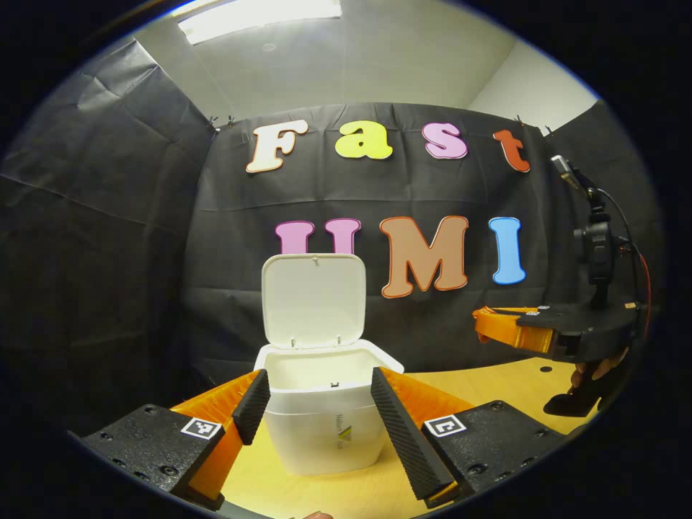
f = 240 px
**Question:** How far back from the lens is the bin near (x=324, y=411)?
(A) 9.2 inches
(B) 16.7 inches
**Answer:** A

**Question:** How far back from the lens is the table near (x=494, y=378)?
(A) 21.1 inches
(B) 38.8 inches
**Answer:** A

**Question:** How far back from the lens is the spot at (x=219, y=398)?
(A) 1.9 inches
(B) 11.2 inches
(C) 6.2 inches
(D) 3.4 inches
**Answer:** D

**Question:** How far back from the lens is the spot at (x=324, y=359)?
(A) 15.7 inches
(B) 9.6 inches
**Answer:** A

